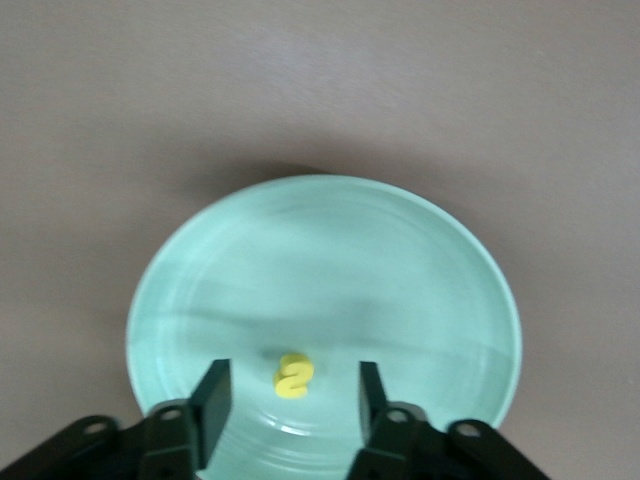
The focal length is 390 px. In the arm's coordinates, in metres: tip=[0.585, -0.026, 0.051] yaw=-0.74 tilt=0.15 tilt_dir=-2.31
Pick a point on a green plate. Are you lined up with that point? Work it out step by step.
Green plate: pixel (341, 270)
Where the gripper would land: (301, 327)
Gap right in the picture ~ 0.022 m
Gap up in the picture ~ 0.032 m
Picture right, in the arm's axes = (cos(yaw), sin(yaw)) = (cos(-0.74), sin(-0.74)) = (0.738, -0.674)
Picture up, in the arm's axes = (-sin(yaw), cos(yaw)) = (0.674, 0.738)
Move = gap right * picture right + gap up * picture up = 0.022 * (0.738, -0.674) + 0.032 * (0.674, 0.738) = (0.038, 0.009) m
Target = tip + move = (0.585, -0.026) + (0.038, 0.009) = (0.623, -0.017) m
Length of the move = sqrt(0.038**2 + 0.009**2) = 0.039 m
Lined up (within 0.02 m)? 0.039 >= 0.02, so no
